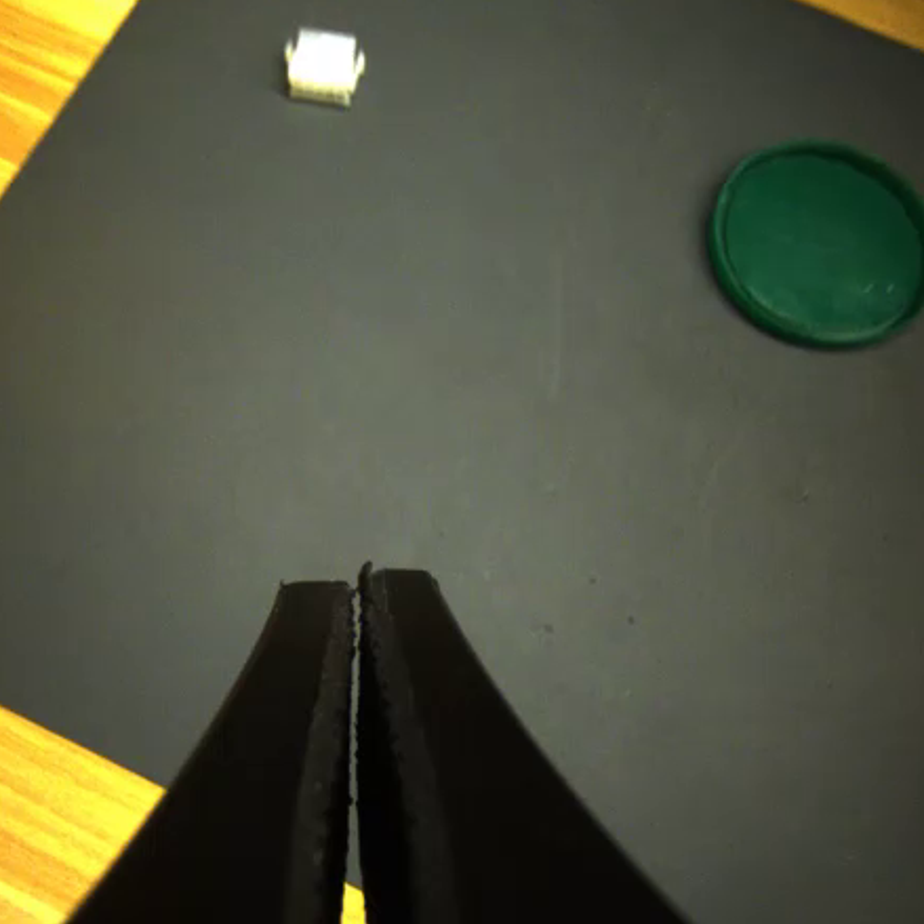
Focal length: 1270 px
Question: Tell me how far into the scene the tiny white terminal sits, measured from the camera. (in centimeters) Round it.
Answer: 41cm

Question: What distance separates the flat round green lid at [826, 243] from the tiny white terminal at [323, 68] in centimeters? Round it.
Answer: 17cm

